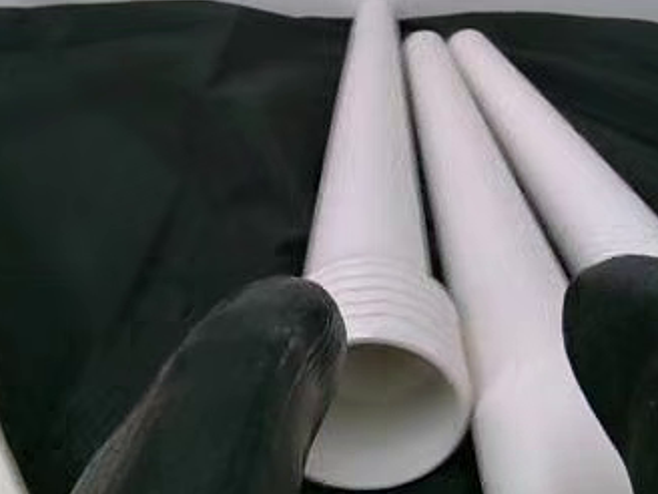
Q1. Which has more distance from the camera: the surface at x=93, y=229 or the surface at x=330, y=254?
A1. the surface at x=93, y=229

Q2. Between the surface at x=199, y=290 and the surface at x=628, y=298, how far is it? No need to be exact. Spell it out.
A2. twenty centimetres

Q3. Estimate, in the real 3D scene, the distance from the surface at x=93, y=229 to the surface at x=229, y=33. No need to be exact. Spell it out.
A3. twenty-two centimetres

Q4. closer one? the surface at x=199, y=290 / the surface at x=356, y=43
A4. the surface at x=199, y=290

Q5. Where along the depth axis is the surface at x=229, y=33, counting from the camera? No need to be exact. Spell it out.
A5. forty-nine centimetres

